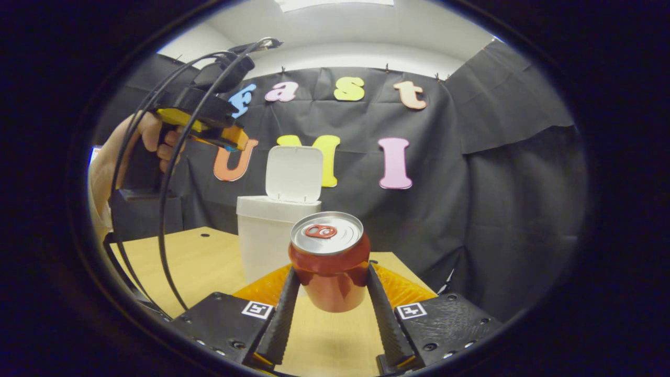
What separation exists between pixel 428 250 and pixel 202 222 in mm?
1346

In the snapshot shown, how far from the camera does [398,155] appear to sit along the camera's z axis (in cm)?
76.5

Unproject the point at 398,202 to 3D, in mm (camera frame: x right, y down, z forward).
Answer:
(289, 46, 758)

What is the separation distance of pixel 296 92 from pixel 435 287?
1.606 metres

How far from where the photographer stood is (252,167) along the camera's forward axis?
83.6 centimetres

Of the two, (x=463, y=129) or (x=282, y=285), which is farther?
(x=463, y=129)

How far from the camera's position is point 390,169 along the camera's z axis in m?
0.766

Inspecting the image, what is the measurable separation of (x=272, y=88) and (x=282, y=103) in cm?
22.9

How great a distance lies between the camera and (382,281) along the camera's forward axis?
4.12 inches

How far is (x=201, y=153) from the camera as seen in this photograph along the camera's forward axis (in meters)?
0.825

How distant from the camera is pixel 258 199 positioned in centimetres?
35.2

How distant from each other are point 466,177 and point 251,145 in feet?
3.980

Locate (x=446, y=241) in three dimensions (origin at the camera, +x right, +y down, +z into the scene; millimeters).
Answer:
(559, 274, 695)

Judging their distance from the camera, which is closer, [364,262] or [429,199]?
[364,262]

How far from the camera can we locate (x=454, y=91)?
673 mm

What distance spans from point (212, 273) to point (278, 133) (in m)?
0.838

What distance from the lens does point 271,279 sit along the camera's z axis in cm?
10.6

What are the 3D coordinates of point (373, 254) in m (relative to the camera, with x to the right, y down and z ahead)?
(0.173, 0.319, 0.727)

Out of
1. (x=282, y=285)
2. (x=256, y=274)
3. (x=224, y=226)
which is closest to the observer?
(x=282, y=285)

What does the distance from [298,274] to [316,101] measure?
1045 mm

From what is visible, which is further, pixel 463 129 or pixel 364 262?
pixel 463 129

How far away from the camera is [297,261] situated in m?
0.107

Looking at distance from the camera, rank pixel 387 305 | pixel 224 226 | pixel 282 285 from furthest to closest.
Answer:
pixel 224 226, pixel 282 285, pixel 387 305
